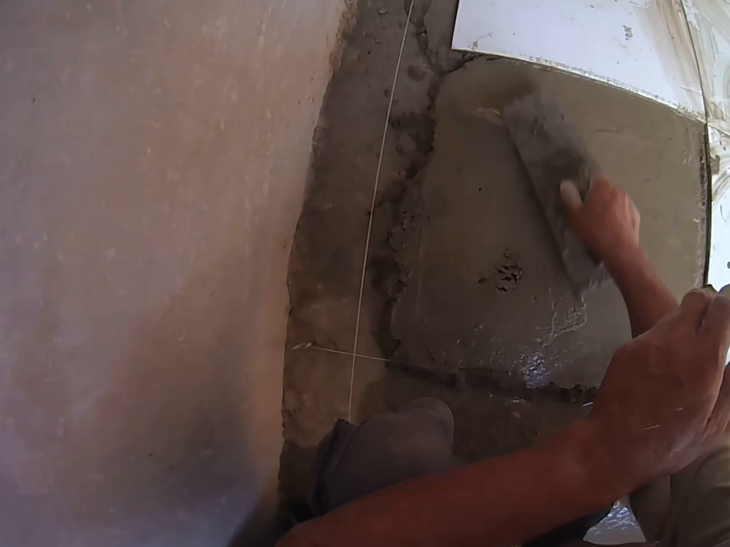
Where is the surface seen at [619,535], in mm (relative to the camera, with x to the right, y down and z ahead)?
(507, 561, 458)

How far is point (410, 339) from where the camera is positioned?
509 millimetres

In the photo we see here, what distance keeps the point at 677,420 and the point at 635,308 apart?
21.0cm

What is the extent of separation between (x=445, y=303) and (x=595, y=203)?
0.808 feet

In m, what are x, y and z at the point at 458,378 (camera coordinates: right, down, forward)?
(0.136, 0.157, 0.506)

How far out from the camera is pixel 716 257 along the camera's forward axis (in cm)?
39.7

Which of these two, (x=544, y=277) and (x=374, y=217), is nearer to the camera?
(x=544, y=277)

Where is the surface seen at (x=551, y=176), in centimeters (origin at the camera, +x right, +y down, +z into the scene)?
(24.9, -13.7, 43.0)

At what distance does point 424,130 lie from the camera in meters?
0.539

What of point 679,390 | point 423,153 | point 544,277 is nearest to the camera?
point 679,390

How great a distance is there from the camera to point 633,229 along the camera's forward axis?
32.0 centimetres

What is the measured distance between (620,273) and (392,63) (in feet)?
1.642

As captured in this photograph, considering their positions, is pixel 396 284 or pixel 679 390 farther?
pixel 396 284

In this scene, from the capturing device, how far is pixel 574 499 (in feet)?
0.448

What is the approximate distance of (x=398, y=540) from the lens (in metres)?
0.161

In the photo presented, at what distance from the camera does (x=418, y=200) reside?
512mm

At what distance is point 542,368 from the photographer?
0.465m

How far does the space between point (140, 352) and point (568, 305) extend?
520 mm

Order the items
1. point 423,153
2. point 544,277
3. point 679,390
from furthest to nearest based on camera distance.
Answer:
point 423,153 → point 544,277 → point 679,390

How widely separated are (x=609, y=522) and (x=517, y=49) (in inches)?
35.87

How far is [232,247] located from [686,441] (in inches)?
16.70

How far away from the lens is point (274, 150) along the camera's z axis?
42.6 cm
